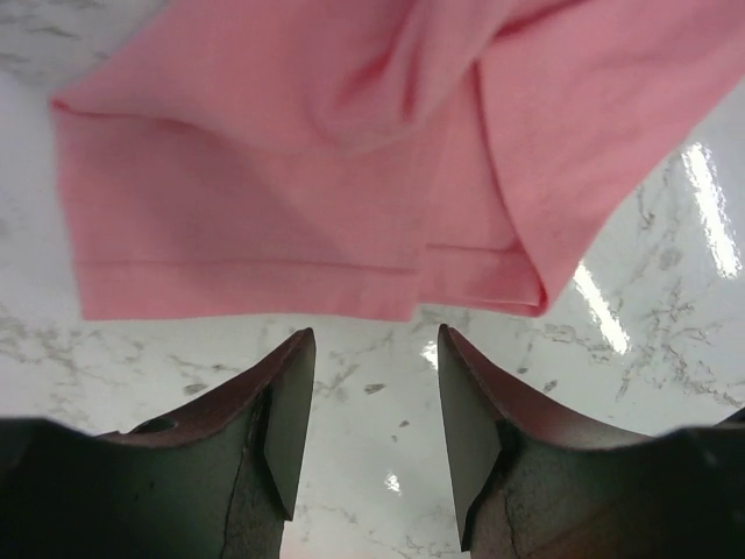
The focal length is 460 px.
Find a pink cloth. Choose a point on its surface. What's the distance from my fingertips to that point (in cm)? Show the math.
Where the fingertips would meet: pixel (373, 338), depth ≈ 14.9 cm
Pink cloth: pixel (355, 157), depth ≈ 17.3 cm
Ahead = object depth − fingertip depth = 17.3 − 14.9 = 2.4 cm
Right of the fingertips ≈ -0.7 cm
Down from the fingertips ≈ -6.5 cm
Straight-line distance = √(ahead² + right² + down²) = √(2.4² + (-0.7)² + (-6.5)²) = 7.0 cm
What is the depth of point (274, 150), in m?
0.166
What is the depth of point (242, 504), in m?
0.073
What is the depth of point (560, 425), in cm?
7.5
